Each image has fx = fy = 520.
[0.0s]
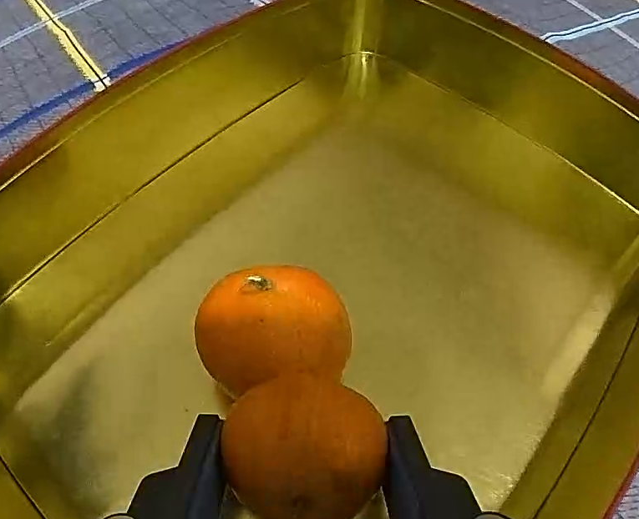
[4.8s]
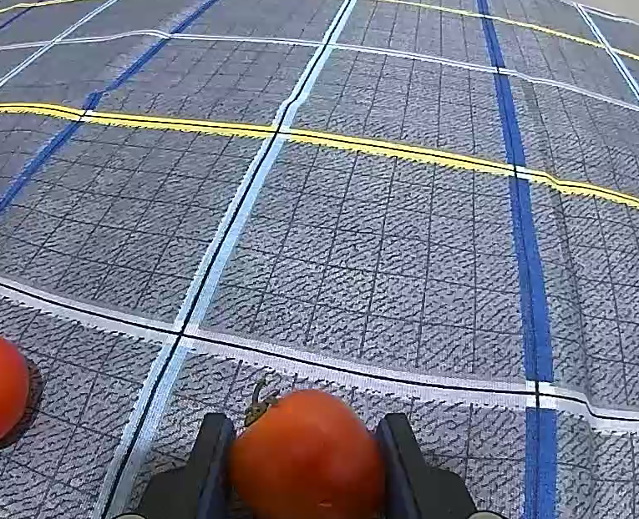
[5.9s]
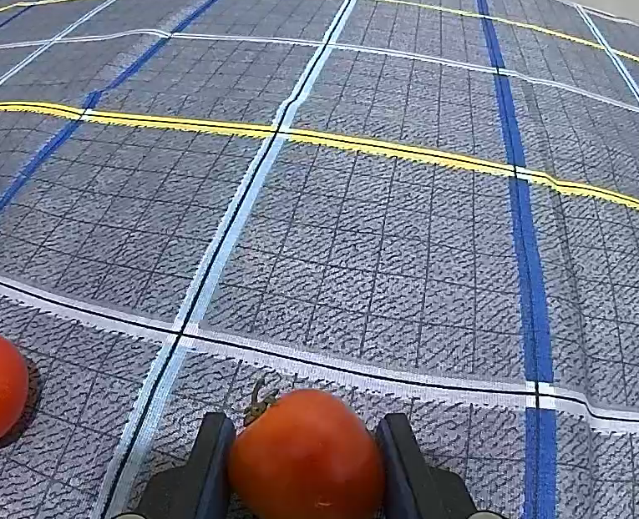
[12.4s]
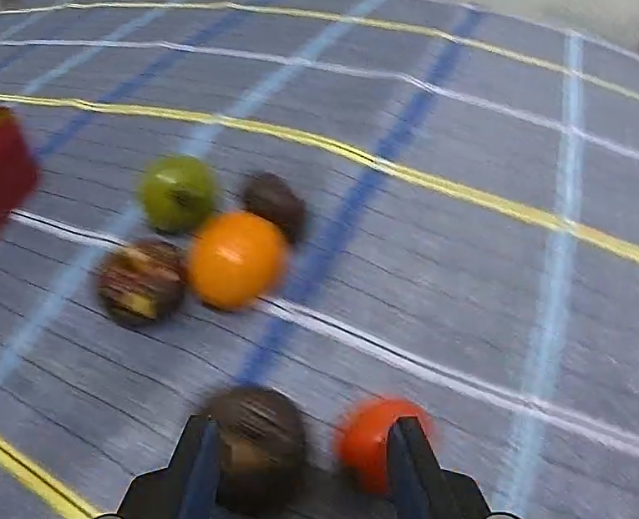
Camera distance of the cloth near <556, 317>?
20.1 cm
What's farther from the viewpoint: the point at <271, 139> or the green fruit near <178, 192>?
The point at <271, 139>
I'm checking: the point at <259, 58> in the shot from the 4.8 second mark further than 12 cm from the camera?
Yes
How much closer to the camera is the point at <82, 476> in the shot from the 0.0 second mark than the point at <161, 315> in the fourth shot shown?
7.0 cm
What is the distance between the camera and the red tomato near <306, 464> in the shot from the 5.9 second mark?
9.4 cm
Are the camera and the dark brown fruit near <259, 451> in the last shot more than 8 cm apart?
Yes
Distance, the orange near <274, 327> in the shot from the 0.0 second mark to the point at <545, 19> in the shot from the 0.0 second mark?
29.9 cm
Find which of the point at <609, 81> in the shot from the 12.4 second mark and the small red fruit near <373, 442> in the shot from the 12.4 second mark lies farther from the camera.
The point at <609, 81> in the shot from the 12.4 second mark
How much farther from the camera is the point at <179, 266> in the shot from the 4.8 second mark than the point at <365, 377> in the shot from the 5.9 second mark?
2.7 cm
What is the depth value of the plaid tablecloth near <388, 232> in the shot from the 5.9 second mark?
17.7 cm
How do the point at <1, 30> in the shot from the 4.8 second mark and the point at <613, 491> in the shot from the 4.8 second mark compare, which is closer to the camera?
The point at <613, 491> in the shot from the 4.8 second mark
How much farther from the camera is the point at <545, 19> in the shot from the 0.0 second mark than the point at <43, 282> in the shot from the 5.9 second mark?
13.6 cm
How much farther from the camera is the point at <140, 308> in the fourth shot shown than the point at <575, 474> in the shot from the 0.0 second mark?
7.0 cm
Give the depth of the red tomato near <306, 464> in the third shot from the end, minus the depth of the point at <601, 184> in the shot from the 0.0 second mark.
-10.1 cm
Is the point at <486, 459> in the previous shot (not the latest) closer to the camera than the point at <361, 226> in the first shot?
Yes
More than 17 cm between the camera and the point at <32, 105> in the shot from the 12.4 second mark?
Yes
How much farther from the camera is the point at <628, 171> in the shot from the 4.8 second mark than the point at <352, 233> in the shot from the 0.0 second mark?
3.5 cm
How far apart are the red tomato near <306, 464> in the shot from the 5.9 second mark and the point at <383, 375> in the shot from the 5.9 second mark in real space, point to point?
4.9 cm
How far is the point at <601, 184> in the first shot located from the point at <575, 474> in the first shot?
12.7 cm
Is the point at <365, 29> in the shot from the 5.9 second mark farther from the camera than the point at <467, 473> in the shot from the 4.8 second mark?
Yes
